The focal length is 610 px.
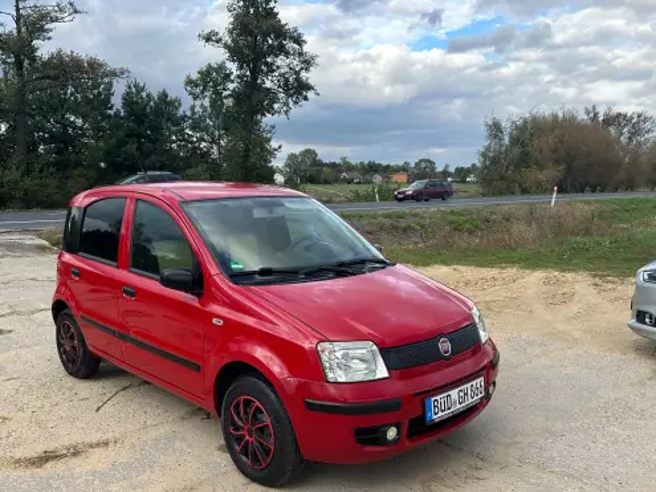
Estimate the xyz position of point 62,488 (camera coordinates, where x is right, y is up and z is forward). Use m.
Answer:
(-1.53, -1.40, 3.46)

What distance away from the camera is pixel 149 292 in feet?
13.9

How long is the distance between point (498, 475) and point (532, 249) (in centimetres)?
1143

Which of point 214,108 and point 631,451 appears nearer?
point 631,451

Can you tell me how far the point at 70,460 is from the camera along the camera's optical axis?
12.5 feet

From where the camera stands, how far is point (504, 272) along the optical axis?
1102 centimetres

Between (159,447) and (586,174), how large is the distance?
6563 cm

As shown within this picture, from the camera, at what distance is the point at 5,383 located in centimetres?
524

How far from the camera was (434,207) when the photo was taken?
2914 centimetres

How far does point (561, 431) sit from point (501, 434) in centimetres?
44

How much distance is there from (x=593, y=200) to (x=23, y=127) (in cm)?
3423

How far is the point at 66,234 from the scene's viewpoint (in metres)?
5.47

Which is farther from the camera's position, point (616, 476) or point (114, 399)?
point (114, 399)

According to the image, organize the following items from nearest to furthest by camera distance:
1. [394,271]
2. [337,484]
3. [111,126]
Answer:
[337,484] < [394,271] < [111,126]

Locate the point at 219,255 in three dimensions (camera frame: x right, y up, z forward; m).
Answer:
(-0.71, -0.06, 3.97)

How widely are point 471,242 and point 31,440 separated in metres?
14.3

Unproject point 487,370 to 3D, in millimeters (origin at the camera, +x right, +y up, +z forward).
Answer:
(991, -779, 3870)

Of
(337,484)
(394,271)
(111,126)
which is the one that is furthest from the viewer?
(111,126)

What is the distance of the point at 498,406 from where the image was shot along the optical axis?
189 inches

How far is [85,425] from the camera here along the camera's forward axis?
437 centimetres

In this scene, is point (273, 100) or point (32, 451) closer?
point (32, 451)

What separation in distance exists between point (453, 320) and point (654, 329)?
299cm

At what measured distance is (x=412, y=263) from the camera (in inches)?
492
